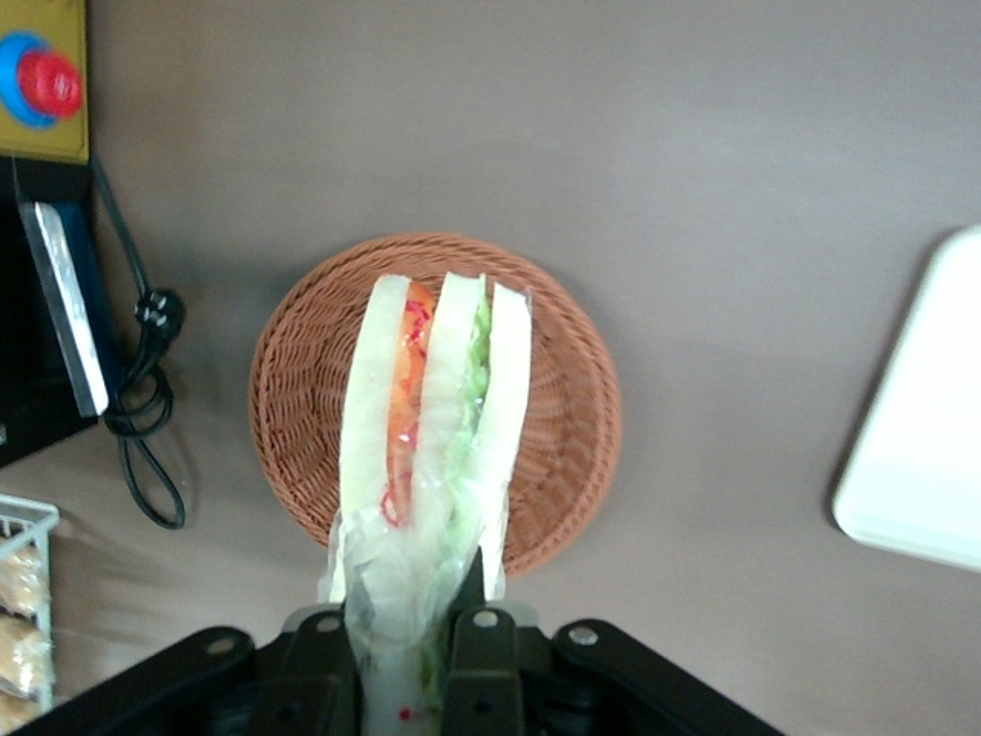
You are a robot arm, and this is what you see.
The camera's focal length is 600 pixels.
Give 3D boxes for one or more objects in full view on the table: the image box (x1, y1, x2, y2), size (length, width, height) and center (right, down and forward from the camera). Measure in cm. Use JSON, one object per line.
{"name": "black power cable", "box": [92, 155, 185, 529], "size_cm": [31.1, 7.8, 2.3], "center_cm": [-30.2, -1.4, 51.9]}

